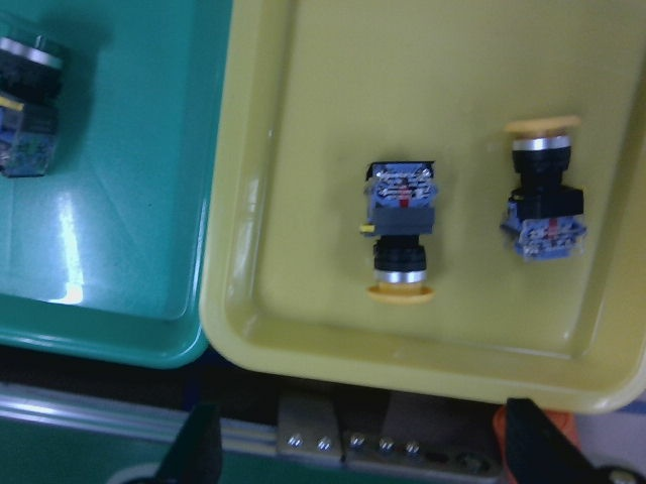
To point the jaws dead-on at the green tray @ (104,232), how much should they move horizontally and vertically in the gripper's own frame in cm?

left 14 / up 5

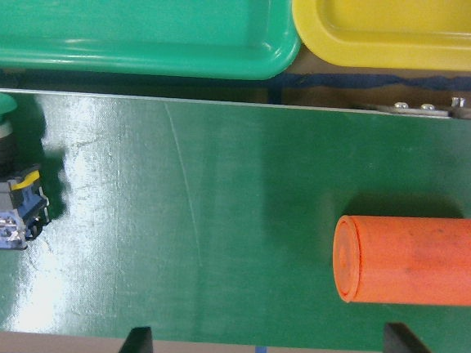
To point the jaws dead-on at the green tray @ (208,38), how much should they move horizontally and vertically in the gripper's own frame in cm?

left 3 / up 15

